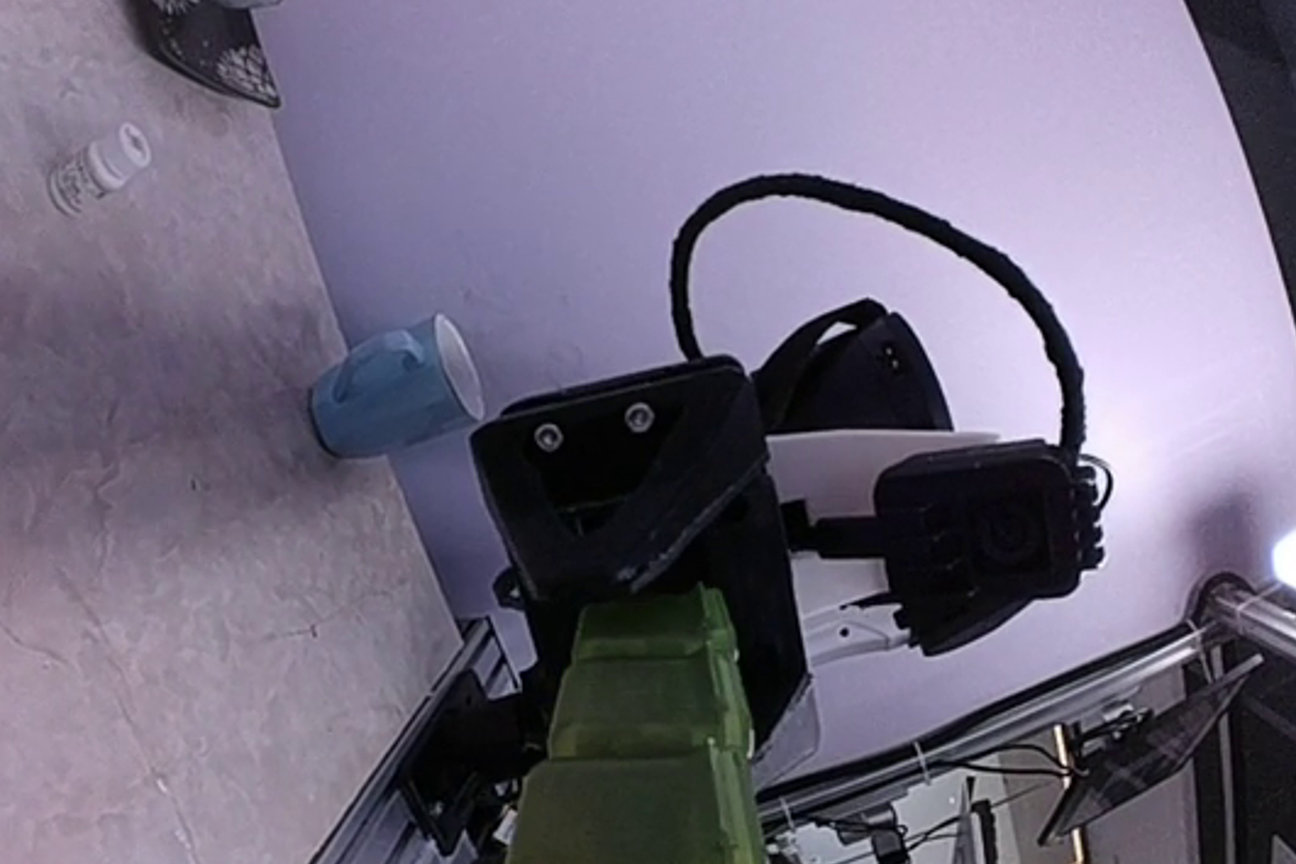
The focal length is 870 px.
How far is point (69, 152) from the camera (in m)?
0.376
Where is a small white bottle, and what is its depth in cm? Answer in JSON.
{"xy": [103, 169], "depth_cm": 35.5}
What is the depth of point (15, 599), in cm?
26.7
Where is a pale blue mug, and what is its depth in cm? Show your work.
Location: (406, 389)
Edges: (375, 338), (411, 445)
Size in pixels = sqrt((411 - 375)^2 + (445 - 338)^2) = 113 px
Physical size ≈ 7.9 cm
Distance = focal length * physical size / size in pixels = 870 * 7.9 / 113 = 60.8 cm
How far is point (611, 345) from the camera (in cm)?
78.1
